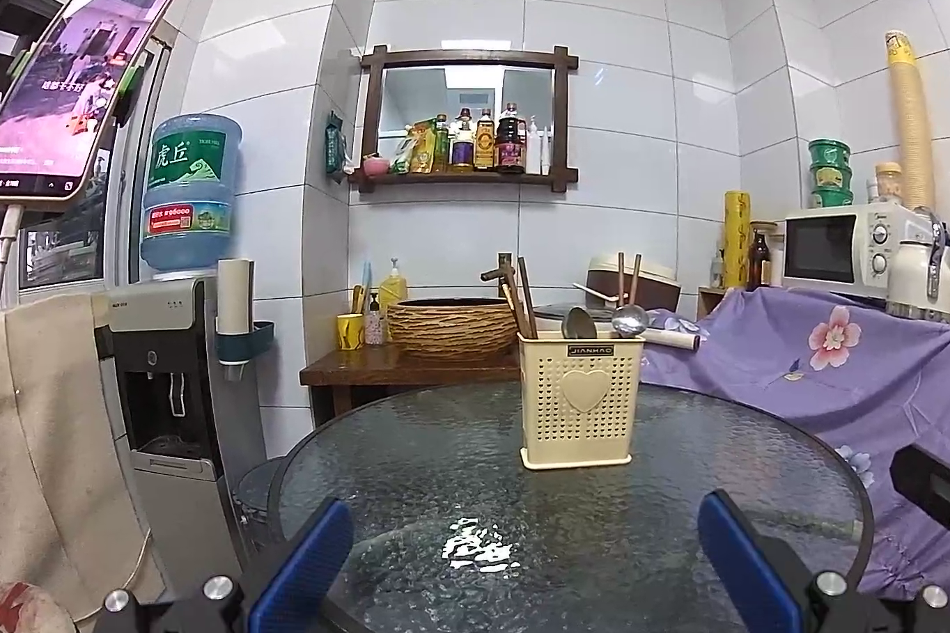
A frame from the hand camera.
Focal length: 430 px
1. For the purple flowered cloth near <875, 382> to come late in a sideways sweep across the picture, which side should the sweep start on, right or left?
left
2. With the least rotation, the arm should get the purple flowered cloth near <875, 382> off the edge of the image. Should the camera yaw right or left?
left
